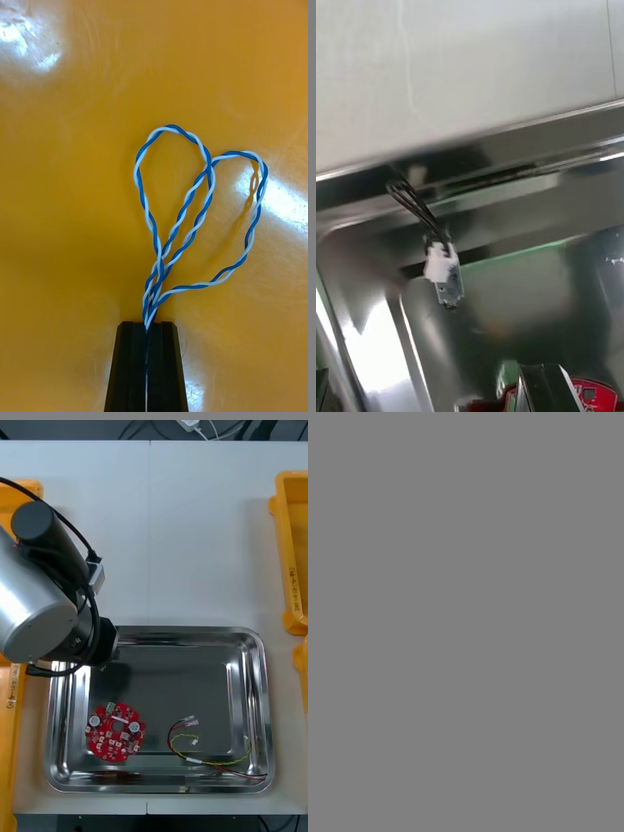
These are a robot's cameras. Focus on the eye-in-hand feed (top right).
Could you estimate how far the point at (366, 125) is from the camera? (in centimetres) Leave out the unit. 14.6
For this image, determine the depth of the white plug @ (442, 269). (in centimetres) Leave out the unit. 16.3
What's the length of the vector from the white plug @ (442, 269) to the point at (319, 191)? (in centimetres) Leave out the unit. 6.2
